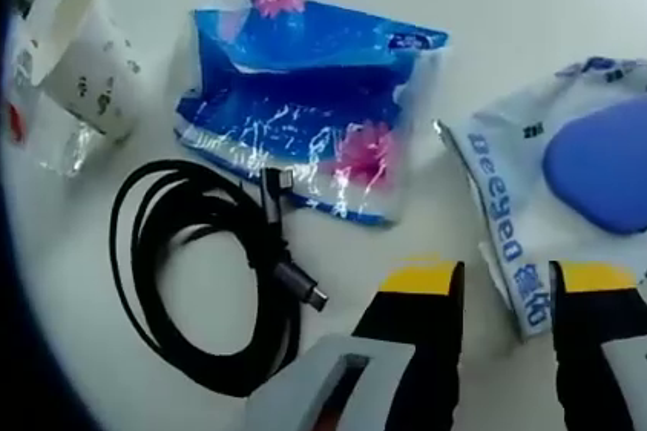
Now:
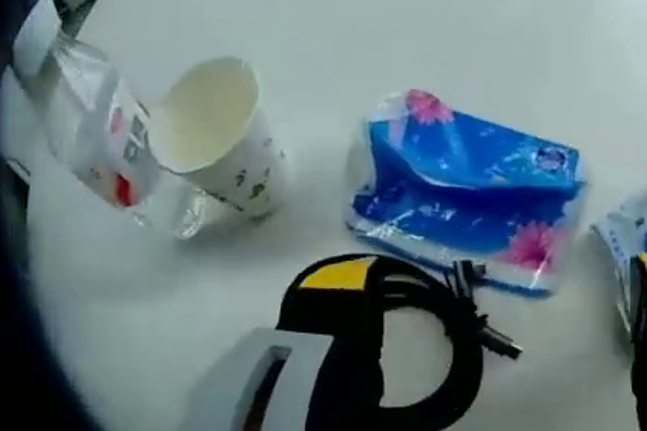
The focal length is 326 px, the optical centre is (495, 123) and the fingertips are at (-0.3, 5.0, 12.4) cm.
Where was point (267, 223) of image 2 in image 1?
[127, 145]
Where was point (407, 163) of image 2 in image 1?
[226, 54]
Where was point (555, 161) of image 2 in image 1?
[412, 46]
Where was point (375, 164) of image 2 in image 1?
[200, 60]
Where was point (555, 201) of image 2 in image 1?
[390, 89]
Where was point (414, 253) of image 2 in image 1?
[236, 165]
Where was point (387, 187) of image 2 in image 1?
[216, 89]
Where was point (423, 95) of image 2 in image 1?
out of view
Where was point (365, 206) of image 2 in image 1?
[193, 111]
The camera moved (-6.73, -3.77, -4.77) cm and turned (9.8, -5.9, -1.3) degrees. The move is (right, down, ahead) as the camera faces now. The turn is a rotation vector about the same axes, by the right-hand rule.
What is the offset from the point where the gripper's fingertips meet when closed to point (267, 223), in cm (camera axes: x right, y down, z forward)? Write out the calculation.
Match in image 1: (127, 145)
Lens distortion: too large to triangulate
Depth by eye ≈ 16.1 cm
Right of the camera ≈ -14.4 cm
Down from the camera ≈ 6.2 cm
From the fingertips = (right, down, depth) - fingertips = (-14.4, 6.2, 16.1) - (-0.3, 5.0, 12.4) = (-14.1, 1.2, 3.7) cm
Between the fingers? no
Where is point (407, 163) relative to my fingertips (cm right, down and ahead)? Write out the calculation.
Match in image 1: (226, 54)
Lens distortion: too large to triangulate
Depth by eye ≈ 17.9 cm
Right of the camera ≈ -5.0 cm
Down from the camera ≈ 2.2 cm
From the fingertips = (right, down, depth) - fingertips = (-5.0, 2.2, 17.9) - (-0.3, 5.0, 12.4) = (-4.7, -2.8, 5.5) cm
Between the fingers? no
